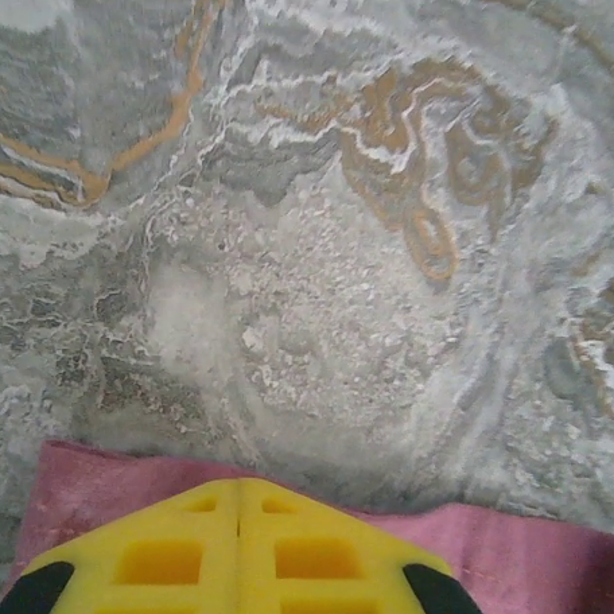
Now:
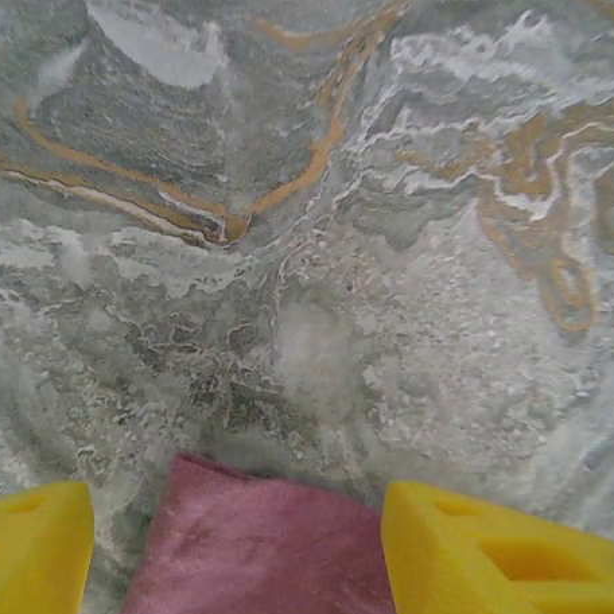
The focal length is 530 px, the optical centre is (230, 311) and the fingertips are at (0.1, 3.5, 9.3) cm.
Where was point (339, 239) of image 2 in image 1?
[208, 195]
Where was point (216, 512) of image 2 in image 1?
[94, 499]
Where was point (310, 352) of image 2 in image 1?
[185, 317]
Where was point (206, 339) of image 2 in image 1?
[70, 311]
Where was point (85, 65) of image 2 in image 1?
out of view
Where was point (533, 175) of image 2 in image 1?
[391, 128]
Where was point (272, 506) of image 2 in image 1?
[157, 486]
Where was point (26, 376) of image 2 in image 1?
out of view
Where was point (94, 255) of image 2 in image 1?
out of view
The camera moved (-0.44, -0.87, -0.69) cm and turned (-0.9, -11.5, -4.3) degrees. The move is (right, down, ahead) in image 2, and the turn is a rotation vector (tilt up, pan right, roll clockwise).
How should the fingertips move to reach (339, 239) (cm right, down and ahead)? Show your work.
In image 1: (208, 195)
Lens distortion: small
Without the rotation = (208, 195) rotated by (0.9, 11.5, 4.3) degrees = (324, 187)
Shift in y = 187 - 239 = -52 px
Pixels from centre = 187 - 311 = -124 px
Depth = (focal length * move down - pixels from centre * move ahead) / shift = (530 * (-0.87) - (-124) * (-0.69)) / (-52) = (-461.1 - 85.56) / (-52) = -546.66 / (-52) = 10.5 cm
Right of the camera = (x - centre x) * depth / focal length = (339 - 230) * 10.5 / 530 = 2.2 cm
Down from the camera = (y - centre y) * depth / focal length = (239 - 311) * 10.5 / 530 = -1.4 cm
From the fingertips = (right, down, depth) - fingertips = (2.2, -1.4, 10.5) - (0.1, 3.5, 9.3) = (2.1, -4.9, 1.2) cm
Between the fingers? no
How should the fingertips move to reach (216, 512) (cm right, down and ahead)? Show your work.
In image 1: (94, 499)
Lens distortion: small
Without the rotation = (94, 499) rotated by (0.9, 11.5, 4.3) degrees = (191, 477)
Shift in y = 477 - 512 = -35 px
Pixels from centre = 477 - 311 = 166 px
Depth = (focal length * move down - pixels from centre * move ahead) / shift = (530 * (-0.87) - 166 * (-0.69)) / (-35) = (-461.1 - (-114.54)) / (-35) = -346.56 / (-35) = 9.9 cm
Right of the camera = (x - centre x) * depth / focal length = (216 - 230) * 9.9 / 530 = -0.3 cm
Down from the camera = (y - centre y) * depth / focal length = (512 - 311) * 9.9 / 530 = 3.8 cm
From the fingertips = (right, down, depth) - fingertips = (-0.3, 3.8, 9.9) - (0.1, 3.5, 9.3) = (-0.4, 0.3, 0.6) cm
Between the fingers? yes
